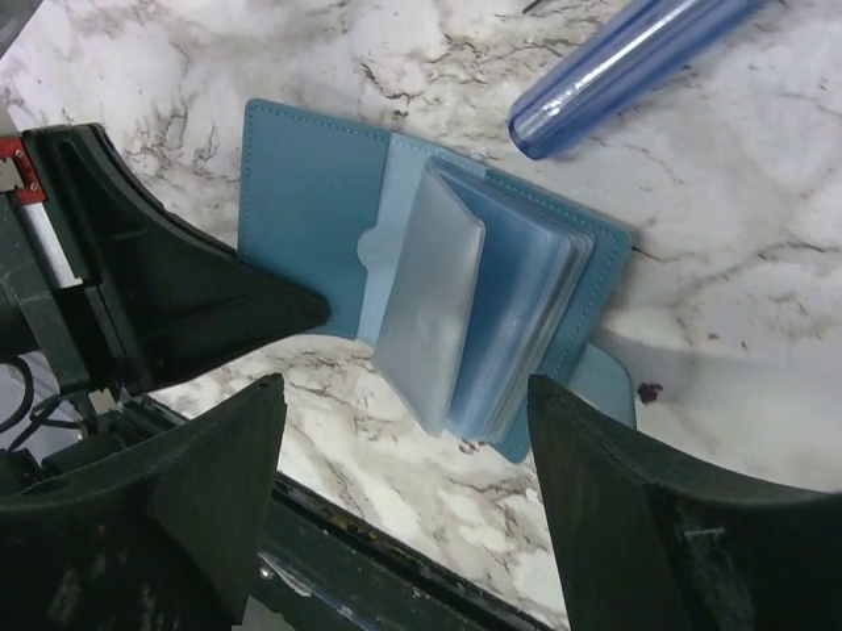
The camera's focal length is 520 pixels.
1. How far must the end effector move forward until its tips are level with the card holder at (334, 189), in mm? A rough figure will do. Answer in JSON.
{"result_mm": 97}
2. How far apart are the fingertips and the blue pen at (647, 42), in mm? A rough figure will do. Answer in JSON.
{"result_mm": 113}
3. Should the TCP slide left or right to align with the card holder at (334, 189)? Answer in JSON.
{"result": "left"}
